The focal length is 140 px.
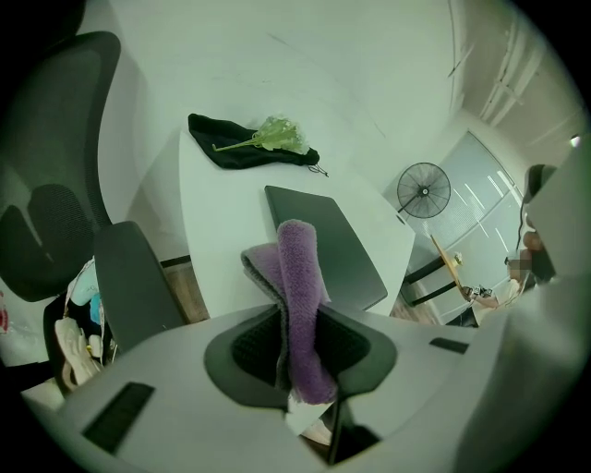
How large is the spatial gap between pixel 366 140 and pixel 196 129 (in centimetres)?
92.9

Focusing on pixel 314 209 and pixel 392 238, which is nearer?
pixel 314 209

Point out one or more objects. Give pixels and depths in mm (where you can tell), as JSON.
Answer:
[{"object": "smooth white table", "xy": [223, 222], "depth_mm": 157}, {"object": "cloth", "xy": [298, 260], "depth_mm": 91}, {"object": "black pouch", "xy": [232, 153], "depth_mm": 255}, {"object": "green sprig", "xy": [273, 136], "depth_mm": 321}, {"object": "mesh office chair", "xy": [55, 212]}]

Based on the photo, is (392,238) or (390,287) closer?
(390,287)

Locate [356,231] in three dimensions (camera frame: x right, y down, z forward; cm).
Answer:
(13.6, -1.2, 29.5)

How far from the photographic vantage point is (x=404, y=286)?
181.4 cm

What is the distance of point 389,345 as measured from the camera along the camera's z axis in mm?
39

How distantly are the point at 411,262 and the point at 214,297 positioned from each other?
10.355ft

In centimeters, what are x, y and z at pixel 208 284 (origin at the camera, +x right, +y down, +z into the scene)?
(-7.9, 4.3, 11.1)

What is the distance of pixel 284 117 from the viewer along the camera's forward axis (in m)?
0.336

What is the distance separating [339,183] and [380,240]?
0.245 metres

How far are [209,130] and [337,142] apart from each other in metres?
0.631

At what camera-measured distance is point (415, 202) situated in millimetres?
1716

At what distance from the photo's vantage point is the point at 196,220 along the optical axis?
0.464ft

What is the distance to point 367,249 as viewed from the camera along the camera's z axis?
270 millimetres

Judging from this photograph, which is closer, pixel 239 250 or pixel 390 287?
pixel 239 250

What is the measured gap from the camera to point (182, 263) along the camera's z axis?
0.763m

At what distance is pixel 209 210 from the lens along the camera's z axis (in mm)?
158
